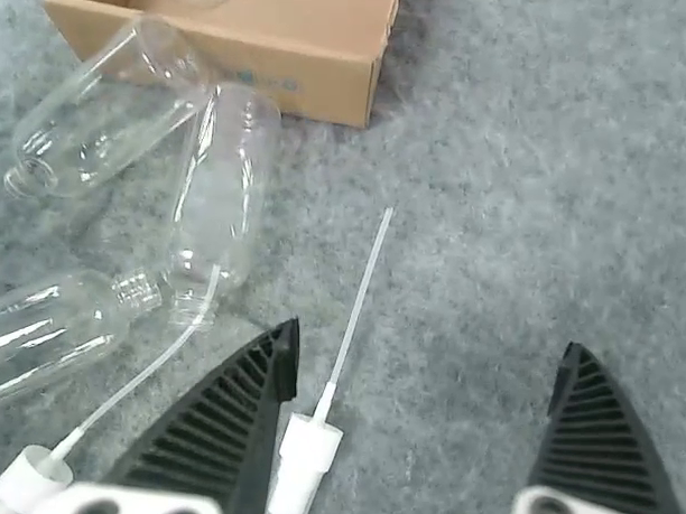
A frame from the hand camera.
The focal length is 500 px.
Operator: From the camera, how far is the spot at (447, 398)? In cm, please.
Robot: 22.5
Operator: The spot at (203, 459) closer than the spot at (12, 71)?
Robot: Yep.
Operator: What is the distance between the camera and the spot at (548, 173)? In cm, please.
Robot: 25.6
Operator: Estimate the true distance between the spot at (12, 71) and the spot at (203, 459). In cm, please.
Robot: 31.2
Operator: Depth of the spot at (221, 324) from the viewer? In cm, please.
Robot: 23.9
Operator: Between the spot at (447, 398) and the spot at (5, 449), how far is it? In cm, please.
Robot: 19.7
